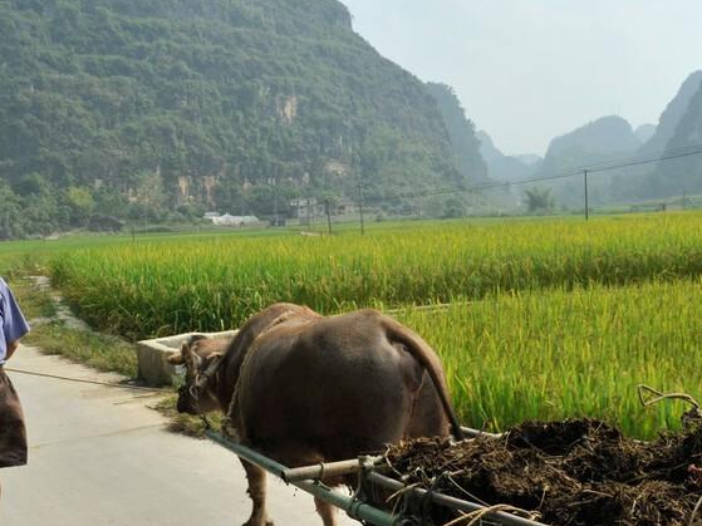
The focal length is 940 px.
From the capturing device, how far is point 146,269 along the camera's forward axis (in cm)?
1427

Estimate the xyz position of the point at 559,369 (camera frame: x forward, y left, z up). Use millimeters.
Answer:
(5912, -1332, -680)

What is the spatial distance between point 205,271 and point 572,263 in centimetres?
547

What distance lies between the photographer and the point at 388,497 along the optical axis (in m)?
2.83

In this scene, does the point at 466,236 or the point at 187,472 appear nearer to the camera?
the point at 187,472

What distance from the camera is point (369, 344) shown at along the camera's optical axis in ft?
13.5

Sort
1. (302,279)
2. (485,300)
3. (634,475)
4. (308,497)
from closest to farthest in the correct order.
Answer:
(634,475), (308,497), (485,300), (302,279)

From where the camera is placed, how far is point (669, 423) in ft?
15.1

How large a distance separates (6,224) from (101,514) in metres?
75.9

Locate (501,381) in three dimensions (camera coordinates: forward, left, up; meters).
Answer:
(5.74, -0.93, -0.73)

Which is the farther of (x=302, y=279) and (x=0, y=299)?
(x=302, y=279)

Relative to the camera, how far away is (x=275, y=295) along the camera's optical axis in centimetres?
1184

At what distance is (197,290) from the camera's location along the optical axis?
40.5ft

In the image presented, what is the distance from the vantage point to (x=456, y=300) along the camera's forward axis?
12320 millimetres

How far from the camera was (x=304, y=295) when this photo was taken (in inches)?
476

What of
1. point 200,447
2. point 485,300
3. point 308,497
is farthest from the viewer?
point 485,300

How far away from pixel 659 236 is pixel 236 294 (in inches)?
321

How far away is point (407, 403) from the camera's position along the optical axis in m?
4.10

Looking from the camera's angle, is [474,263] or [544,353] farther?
[474,263]

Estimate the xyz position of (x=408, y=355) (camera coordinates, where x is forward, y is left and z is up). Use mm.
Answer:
(4156, -258, -413)

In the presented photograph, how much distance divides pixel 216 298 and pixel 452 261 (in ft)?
12.3

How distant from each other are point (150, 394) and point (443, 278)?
17.6 ft

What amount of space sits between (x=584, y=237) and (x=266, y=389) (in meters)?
13.6
